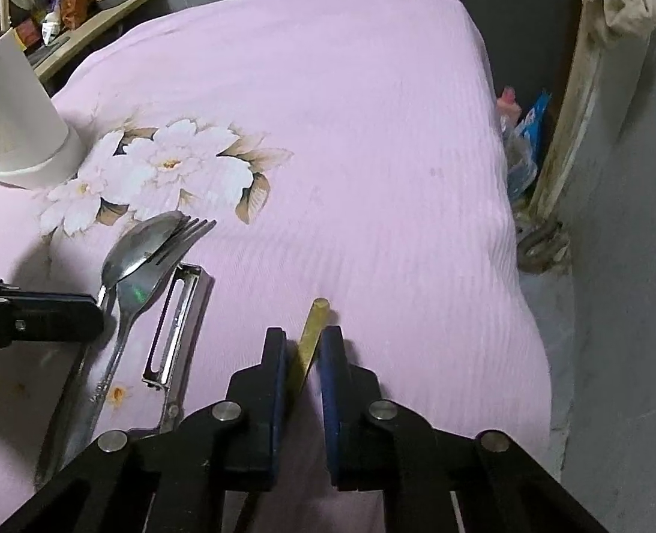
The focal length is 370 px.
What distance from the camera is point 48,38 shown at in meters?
0.554

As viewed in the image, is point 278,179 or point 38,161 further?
point 38,161

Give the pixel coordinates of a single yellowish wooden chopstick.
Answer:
(313, 334)

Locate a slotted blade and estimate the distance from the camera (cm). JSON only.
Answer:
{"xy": [178, 322], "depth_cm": 14.2}

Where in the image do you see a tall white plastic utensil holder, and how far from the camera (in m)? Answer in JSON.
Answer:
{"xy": [13, 123], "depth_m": 0.181}

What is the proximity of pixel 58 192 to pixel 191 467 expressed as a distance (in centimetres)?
25.4

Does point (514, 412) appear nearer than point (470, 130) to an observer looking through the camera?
Yes

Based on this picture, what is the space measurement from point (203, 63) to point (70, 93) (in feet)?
0.600

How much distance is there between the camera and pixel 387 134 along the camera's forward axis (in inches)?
7.88

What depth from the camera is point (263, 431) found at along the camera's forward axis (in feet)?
0.251

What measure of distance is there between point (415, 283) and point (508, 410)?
0.064m

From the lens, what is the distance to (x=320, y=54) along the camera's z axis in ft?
0.851

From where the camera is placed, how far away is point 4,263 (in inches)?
7.41

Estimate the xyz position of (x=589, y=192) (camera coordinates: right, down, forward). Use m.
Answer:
(0.706, -0.184, 0.792)

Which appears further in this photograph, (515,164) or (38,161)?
(515,164)

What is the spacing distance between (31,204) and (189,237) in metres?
0.176

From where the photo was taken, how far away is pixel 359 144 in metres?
0.198

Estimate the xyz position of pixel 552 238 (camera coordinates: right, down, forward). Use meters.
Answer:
(0.643, -0.070, 0.913)

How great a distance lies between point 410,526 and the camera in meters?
0.050

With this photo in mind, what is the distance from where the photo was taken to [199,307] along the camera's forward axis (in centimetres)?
14.7
